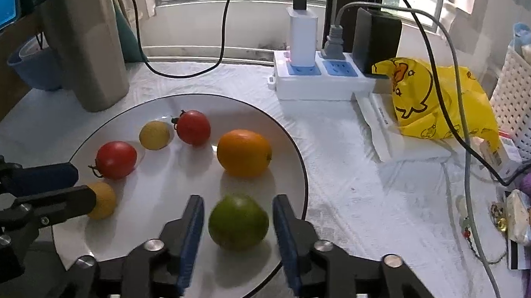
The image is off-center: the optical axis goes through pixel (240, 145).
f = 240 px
Relative to the camera, where is the power strip? Axes are x right, y forward, z up; units are millimeters.
[84, 219, 62]

